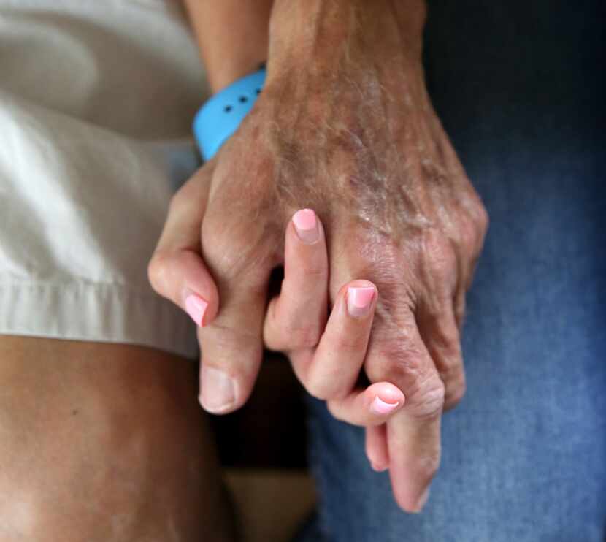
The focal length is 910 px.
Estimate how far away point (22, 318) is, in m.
0.326
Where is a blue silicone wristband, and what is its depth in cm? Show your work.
Location: (225, 112)
Endpoints: (198, 147), (263, 68)
Size in pixels = √((263 − 198)² + (147 − 68)²) = 102 px
True size ≈ 4.2 cm
Depth = focal length × true size ÷ size in pixels = 910 × 4.2 ÷ 102 = 37.5 cm
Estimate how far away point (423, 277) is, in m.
0.346
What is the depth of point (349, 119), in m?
0.342
